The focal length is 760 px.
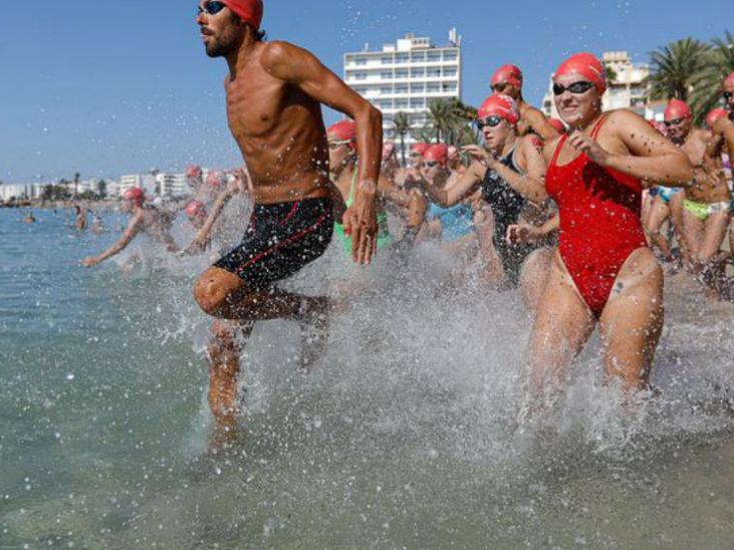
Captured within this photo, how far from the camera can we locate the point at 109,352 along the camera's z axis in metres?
5.97

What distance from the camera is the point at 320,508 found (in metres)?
2.70

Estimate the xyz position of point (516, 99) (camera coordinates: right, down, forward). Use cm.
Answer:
(127, -148, 636)

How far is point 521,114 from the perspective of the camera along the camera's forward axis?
6.26 metres

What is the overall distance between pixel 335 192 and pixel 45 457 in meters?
1.80

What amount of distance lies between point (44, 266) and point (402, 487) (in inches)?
516

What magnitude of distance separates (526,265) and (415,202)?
1713 millimetres

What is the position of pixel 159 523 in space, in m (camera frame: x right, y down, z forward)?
(-0.72, 0.86, 2.72)

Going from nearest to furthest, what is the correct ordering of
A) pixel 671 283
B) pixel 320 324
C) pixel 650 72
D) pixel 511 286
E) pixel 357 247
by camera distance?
pixel 357 247 → pixel 320 324 → pixel 511 286 → pixel 671 283 → pixel 650 72

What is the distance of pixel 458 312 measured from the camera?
5.53 metres

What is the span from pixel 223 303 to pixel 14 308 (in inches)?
239

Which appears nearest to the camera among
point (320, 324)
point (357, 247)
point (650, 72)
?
point (357, 247)

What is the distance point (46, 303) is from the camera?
900 centimetres

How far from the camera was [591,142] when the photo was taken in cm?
295

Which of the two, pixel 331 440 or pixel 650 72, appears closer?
pixel 331 440

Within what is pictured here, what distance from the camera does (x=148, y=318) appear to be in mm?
8049

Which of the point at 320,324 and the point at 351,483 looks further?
the point at 320,324

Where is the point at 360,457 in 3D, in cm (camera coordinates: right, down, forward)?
(-2, 76, 319)

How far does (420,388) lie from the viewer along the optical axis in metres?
4.38

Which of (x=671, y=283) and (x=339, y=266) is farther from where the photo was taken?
(x=671, y=283)

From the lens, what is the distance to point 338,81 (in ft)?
11.1

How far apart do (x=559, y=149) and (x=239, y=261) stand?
1552mm

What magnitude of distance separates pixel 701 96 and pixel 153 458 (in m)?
53.0
